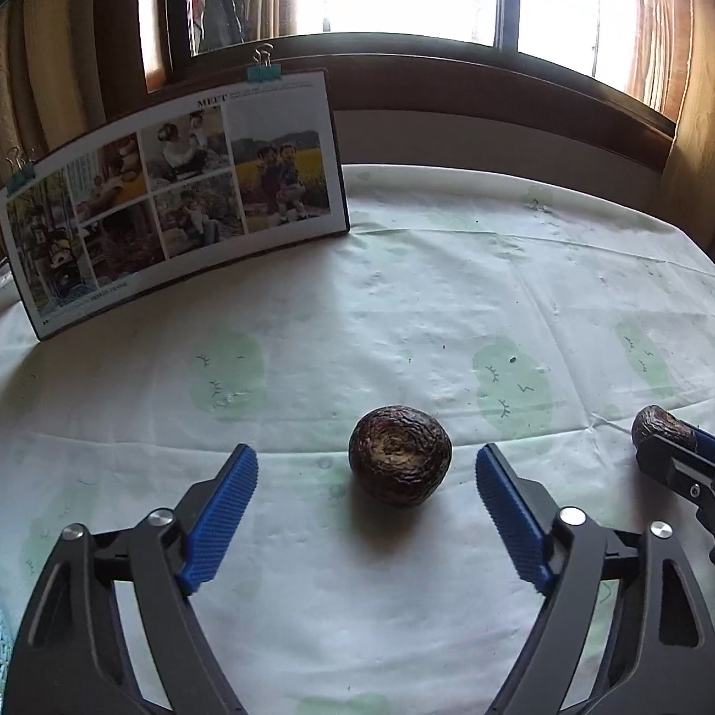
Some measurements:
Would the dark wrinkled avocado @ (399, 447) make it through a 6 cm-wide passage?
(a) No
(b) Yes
b

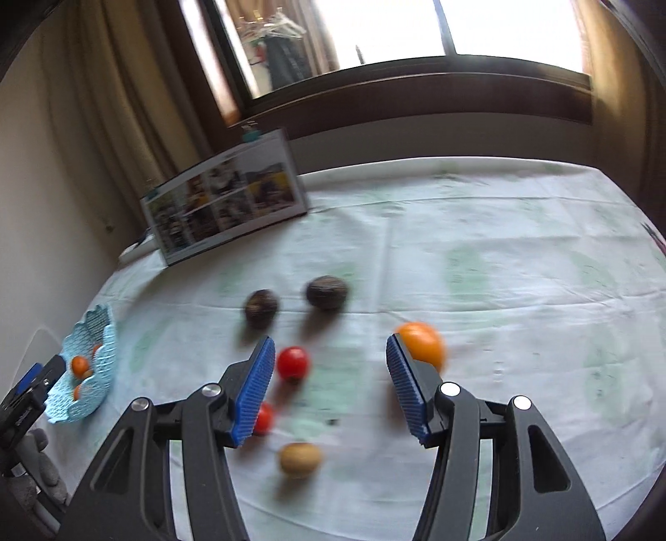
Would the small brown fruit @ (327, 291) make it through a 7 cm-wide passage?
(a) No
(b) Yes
b

